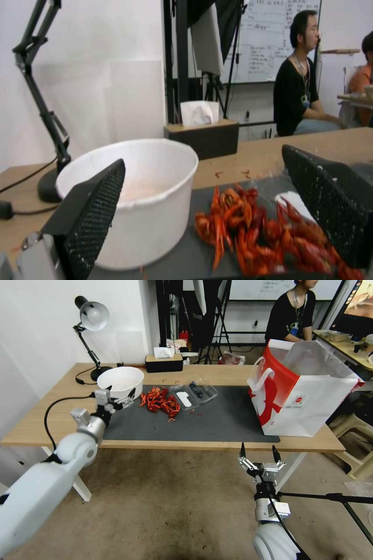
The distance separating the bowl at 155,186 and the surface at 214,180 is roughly 6.2 in.
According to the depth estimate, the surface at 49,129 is 17.8 in from the camera.
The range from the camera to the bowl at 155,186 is 15.8 in.
